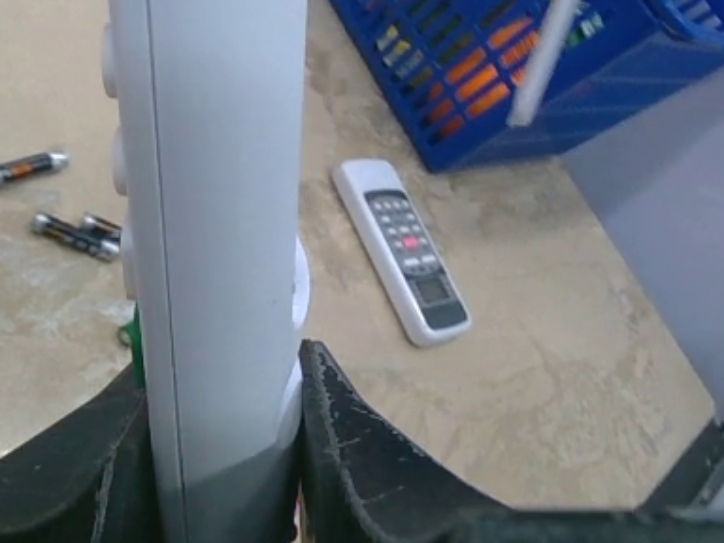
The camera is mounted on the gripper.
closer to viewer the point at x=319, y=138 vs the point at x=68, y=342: point at x=68, y=342
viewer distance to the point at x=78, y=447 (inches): 3.4
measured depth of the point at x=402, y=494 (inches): 3.0
